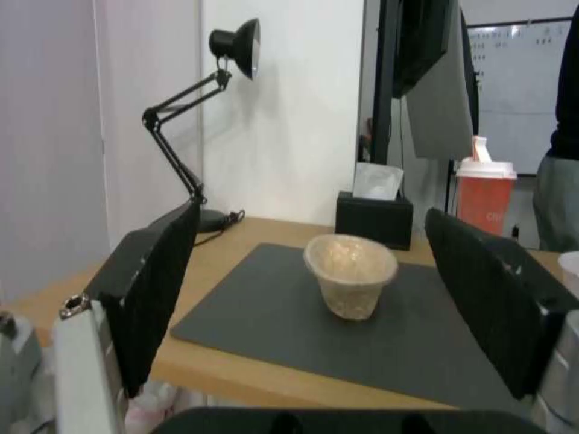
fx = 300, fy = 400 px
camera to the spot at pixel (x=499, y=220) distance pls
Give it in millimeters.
Looks like 486 mm.
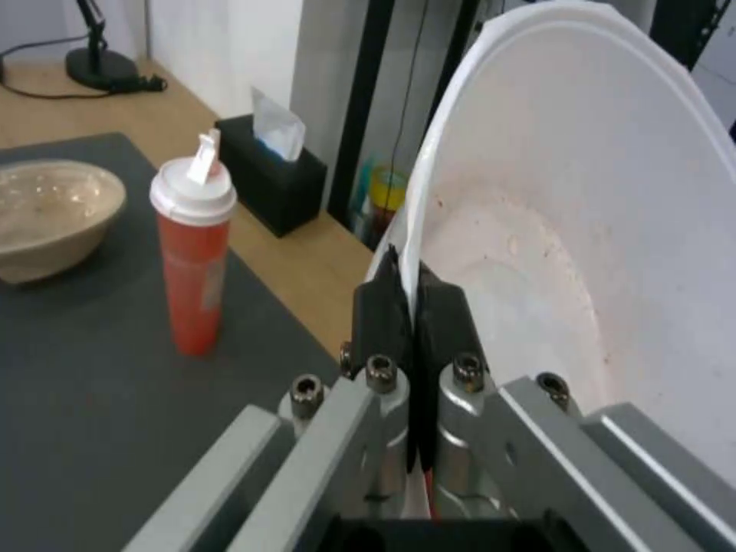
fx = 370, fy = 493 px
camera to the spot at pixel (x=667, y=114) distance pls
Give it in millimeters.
Looks like 173 mm.
